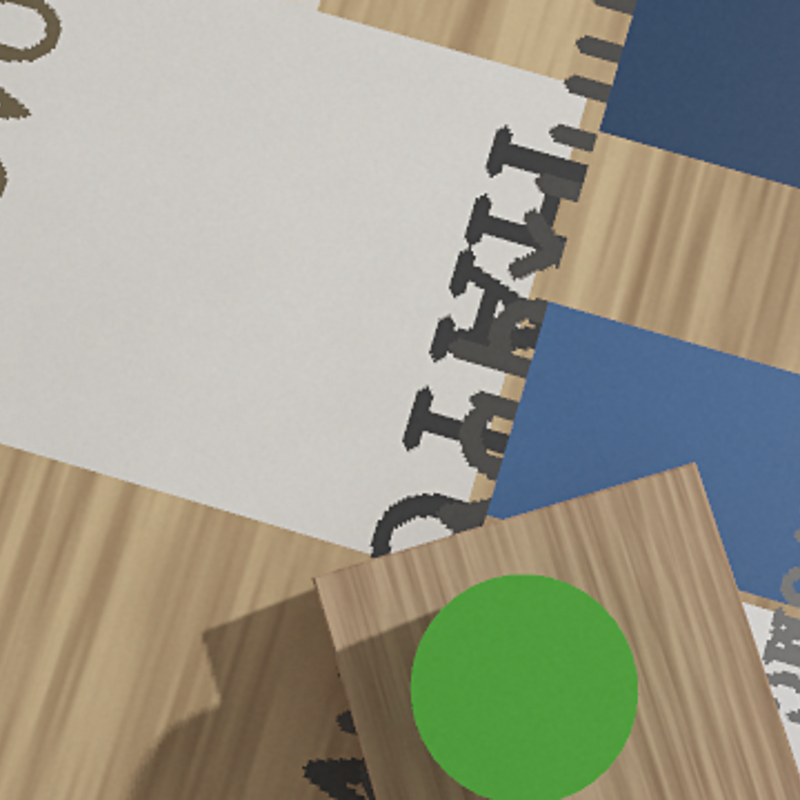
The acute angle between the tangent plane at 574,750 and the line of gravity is 90 degrees.
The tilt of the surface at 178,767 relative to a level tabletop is 0 degrees.
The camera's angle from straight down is 11 degrees.
